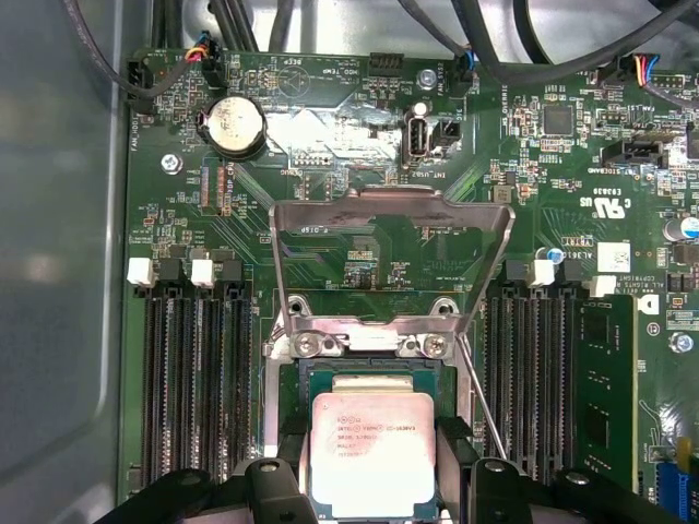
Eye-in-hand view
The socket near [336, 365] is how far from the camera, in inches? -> Looks like 6.2 in.
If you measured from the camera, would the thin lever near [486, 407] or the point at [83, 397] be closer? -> The point at [83, 397], it seems.
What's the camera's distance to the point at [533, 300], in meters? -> Roughly 0.160 m from the viewpoint.
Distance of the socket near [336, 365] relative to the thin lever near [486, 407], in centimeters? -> Close to 5.9 cm.
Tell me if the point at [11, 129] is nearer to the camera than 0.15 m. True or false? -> True
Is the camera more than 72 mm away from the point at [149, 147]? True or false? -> True
